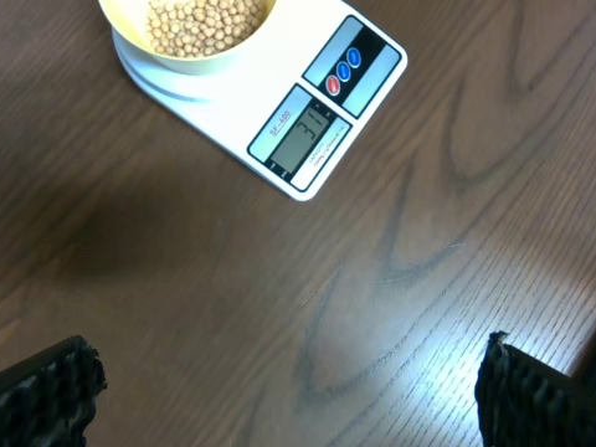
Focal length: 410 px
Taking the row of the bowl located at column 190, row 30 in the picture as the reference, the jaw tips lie below it.
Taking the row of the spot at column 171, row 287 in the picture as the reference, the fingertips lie below it.
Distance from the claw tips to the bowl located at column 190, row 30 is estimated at 26 centimeters.
